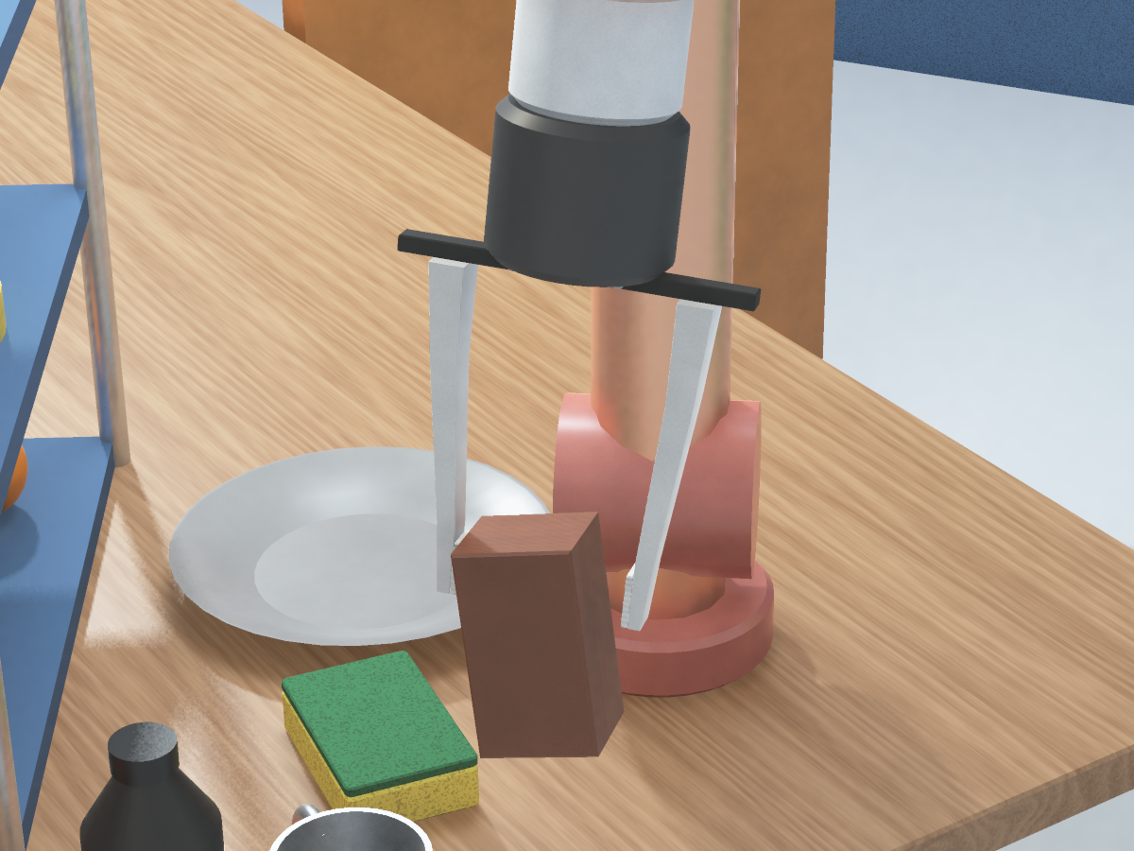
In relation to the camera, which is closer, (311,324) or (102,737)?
(102,737)

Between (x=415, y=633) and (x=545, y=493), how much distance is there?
0.20 m

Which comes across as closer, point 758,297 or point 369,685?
point 758,297

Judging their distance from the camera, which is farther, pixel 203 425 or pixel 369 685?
pixel 203 425

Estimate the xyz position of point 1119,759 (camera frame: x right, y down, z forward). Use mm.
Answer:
(287, 174, 1450)

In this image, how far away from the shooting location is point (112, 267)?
6.511 ft

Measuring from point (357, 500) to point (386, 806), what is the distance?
0.32m

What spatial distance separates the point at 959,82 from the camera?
4.21m

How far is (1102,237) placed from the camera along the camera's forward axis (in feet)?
12.17

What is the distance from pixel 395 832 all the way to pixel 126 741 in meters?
0.14

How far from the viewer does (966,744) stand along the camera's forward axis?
4.777 ft

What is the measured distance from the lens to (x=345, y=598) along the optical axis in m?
1.58

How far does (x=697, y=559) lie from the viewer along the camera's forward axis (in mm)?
1471

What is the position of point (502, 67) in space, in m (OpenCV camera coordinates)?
(-0.059, -0.324, 2.526)

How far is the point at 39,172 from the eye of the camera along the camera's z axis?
2.14m

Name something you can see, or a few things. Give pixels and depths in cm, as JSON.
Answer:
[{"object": "sponge", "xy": [381, 738], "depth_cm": 141.3}, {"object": "plate", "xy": [333, 546], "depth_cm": 163.3}]

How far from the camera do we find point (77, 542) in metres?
1.61

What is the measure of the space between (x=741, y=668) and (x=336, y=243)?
2.068ft
